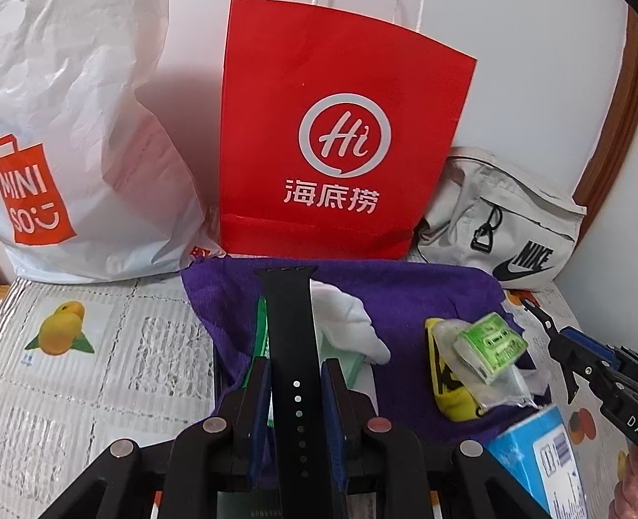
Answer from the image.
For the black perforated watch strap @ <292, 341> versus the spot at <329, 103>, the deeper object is the spot at <329, 103>.
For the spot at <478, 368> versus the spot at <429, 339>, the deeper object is the spot at <429, 339>.
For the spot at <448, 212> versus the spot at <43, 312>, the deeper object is the spot at <448, 212>.
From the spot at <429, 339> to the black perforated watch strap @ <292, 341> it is 21.1 cm.
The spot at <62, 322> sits 21.7 cm from the camera.
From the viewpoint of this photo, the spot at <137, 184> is 20.7 cm away.
